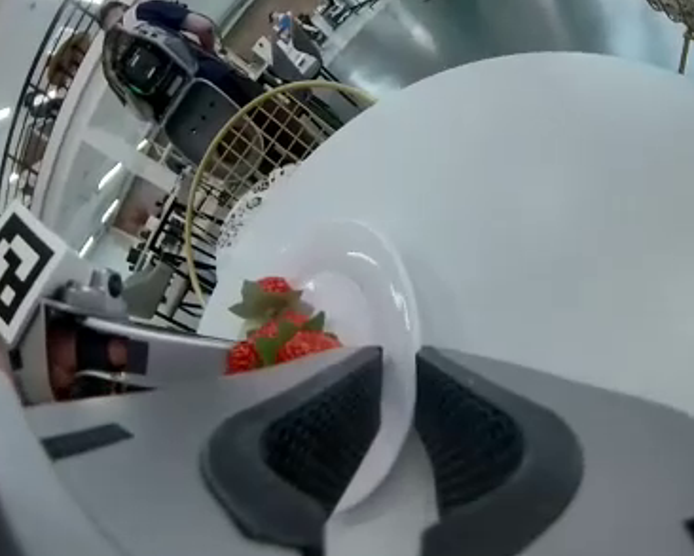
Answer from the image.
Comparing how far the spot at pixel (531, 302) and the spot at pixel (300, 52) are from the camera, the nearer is the spot at pixel (531, 302).
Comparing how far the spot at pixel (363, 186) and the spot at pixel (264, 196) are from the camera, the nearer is the spot at pixel (363, 186).
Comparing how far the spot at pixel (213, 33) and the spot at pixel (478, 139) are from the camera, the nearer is the spot at pixel (478, 139).
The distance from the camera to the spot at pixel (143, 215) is 2293 millimeters.
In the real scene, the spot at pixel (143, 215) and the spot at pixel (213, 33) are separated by 1816 millimeters, point to point.
